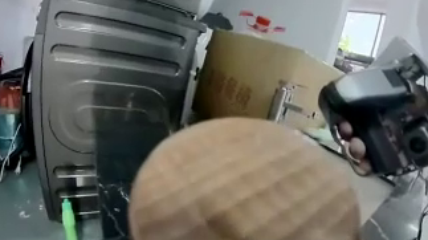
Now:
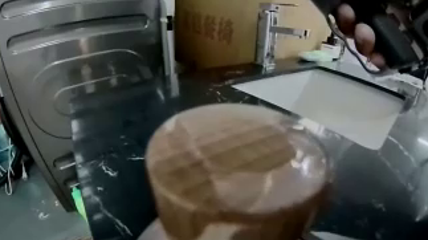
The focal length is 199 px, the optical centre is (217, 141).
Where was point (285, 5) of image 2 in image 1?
[300, 86]
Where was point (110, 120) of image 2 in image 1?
[131, 152]
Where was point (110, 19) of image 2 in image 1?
[146, 59]
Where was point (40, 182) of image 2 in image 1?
[30, 182]
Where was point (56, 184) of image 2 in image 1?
[48, 190]
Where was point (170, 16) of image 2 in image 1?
[198, 68]
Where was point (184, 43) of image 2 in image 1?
[204, 95]
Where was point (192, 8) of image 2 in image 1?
[219, 68]
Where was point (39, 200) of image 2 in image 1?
[24, 199]
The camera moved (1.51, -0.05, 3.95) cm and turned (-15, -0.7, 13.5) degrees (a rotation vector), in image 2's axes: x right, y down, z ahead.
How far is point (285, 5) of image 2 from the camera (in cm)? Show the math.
In image 1: (300, 86)
Lens distortion: too large to triangulate
Depth by eye ≈ 50.2 cm
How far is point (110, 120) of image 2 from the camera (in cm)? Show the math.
In image 1: (131, 152)
Lens distortion: too large to triangulate
Depth by eye ≈ 25.0 cm
